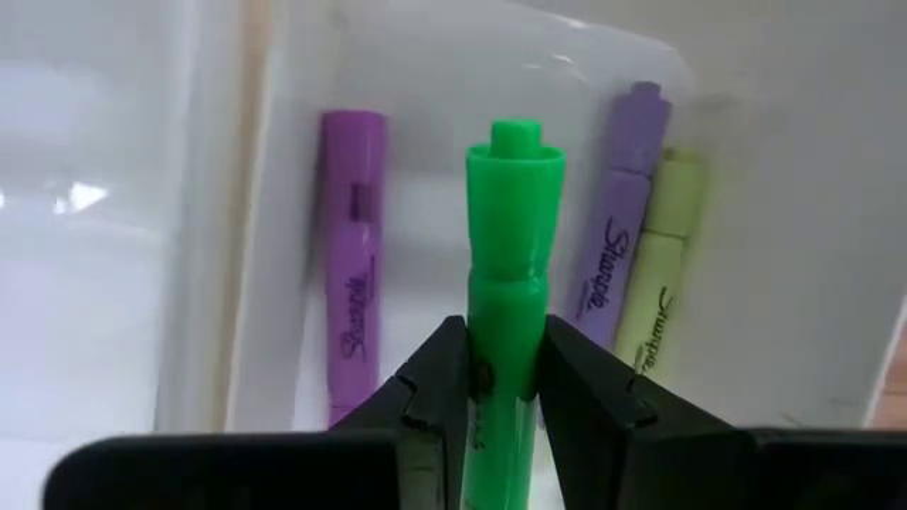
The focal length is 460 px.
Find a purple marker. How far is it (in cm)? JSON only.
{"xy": [355, 129], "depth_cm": 13.5}
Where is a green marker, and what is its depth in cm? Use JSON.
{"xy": [515, 167], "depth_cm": 8.4}
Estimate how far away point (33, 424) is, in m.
0.151
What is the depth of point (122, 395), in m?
0.153
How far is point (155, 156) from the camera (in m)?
0.143
